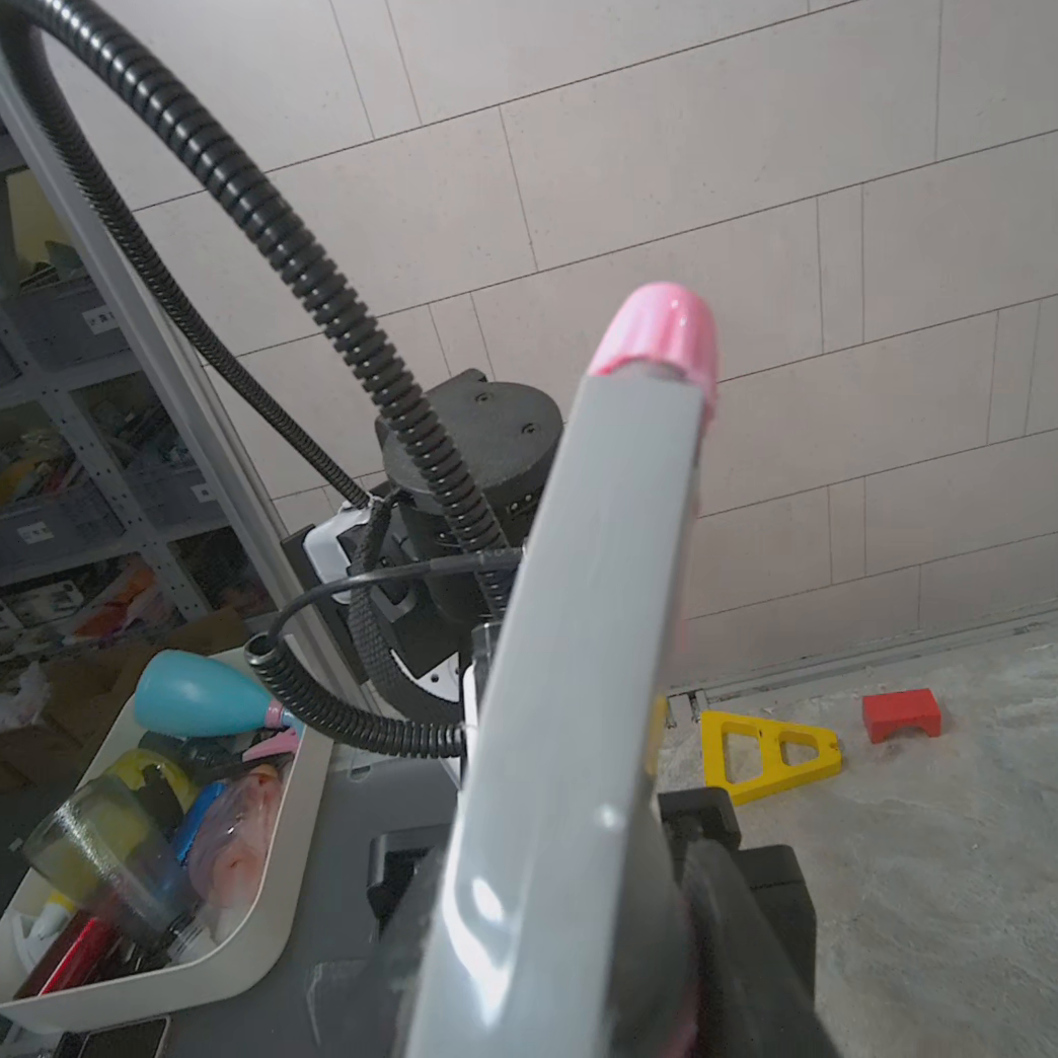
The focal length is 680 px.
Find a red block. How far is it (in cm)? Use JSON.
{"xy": [908, 709], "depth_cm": 62.2}
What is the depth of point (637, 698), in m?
0.06
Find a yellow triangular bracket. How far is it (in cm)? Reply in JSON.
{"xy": [773, 735], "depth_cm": 65.2}
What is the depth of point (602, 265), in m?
0.57
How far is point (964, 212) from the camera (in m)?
0.56
